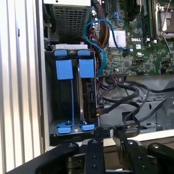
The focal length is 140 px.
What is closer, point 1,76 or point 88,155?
point 88,155

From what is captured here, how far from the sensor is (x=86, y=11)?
209 mm

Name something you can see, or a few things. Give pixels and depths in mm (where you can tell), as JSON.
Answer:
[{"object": "cage", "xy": [48, 102]}, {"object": "board", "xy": [152, 47], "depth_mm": 366}]

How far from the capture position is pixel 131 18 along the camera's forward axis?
1.060ft

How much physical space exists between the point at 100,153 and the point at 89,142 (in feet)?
0.073

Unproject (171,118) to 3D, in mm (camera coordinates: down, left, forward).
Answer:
(53, -141, 229)

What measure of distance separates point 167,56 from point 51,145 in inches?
14.07

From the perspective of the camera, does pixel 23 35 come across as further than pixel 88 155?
Yes

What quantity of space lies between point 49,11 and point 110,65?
18.6cm

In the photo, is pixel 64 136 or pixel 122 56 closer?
pixel 64 136

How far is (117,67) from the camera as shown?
350mm

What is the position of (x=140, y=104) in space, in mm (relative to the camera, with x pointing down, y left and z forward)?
(34, -104, 272)

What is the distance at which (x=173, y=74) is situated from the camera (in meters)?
0.381

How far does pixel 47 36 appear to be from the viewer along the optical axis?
0.690ft

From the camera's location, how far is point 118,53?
1.153ft

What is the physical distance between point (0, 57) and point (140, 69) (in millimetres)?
333

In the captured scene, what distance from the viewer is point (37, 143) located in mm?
339

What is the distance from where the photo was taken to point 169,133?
0.202 metres
